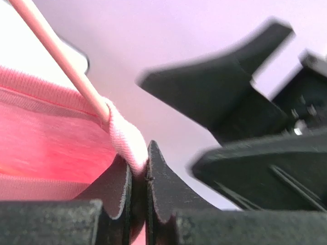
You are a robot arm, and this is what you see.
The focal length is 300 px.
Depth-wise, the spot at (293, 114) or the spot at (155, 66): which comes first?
spot at (293, 114)
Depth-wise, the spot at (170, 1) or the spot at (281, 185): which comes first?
spot at (281, 185)
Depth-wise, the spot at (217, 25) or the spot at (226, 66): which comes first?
spot at (226, 66)
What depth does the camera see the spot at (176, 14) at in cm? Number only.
64.9
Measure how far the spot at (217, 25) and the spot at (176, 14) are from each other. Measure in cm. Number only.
9.1
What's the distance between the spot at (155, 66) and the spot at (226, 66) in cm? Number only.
51.9
